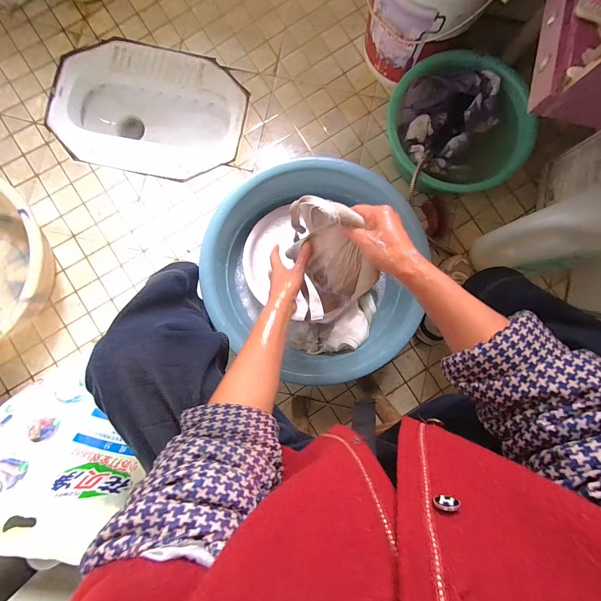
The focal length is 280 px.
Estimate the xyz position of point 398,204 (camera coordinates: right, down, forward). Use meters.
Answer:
(0.215, -0.212, 0.613)

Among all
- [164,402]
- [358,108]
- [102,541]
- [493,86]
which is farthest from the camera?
[358,108]

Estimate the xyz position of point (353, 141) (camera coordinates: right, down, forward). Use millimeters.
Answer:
(157, -473, 830)

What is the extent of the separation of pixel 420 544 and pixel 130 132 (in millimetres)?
1271

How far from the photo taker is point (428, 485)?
0.215 meters

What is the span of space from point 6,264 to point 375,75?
1.202 meters

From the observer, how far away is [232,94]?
86.6cm

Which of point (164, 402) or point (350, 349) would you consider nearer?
point (164, 402)

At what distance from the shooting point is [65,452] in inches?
19.42

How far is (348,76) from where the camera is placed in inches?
33.47

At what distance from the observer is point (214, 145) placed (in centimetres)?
84.6

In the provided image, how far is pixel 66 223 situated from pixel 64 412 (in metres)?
0.563

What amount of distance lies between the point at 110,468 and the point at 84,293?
1.698ft

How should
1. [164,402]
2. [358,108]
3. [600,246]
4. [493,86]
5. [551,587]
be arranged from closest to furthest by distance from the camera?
[551,587]
[164,402]
[600,246]
[493,86]
[358,108]

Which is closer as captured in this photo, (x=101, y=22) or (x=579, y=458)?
(x=579, y=458)

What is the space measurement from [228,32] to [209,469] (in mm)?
1178

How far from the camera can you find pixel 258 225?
70.7 cm

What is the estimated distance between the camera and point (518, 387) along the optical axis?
0.819 feet

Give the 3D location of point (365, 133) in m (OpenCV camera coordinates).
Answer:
(0.193, -0.499, 0.835)

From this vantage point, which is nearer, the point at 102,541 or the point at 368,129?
the point at 102,541

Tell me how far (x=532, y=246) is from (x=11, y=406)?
107.6 cm

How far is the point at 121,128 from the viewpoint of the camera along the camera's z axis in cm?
95.6

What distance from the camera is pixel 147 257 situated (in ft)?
2.638
